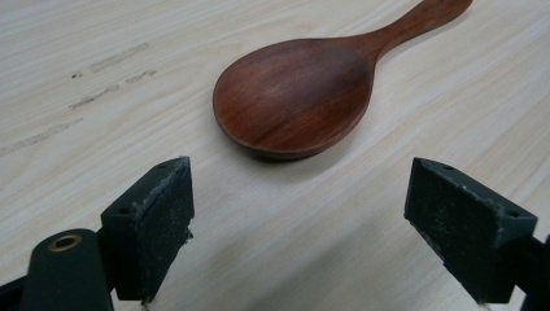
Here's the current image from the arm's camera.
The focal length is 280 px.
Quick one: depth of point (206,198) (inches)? Approximately 5.3 inches.
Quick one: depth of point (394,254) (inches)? Approximately 4.8 inches.
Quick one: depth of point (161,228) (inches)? Approximately 2.9 inches.
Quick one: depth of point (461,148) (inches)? Approximately 5.9 inches.
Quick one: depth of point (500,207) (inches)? Approximately 2.5 inches.
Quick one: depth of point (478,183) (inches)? Approximately 2.9 inches.
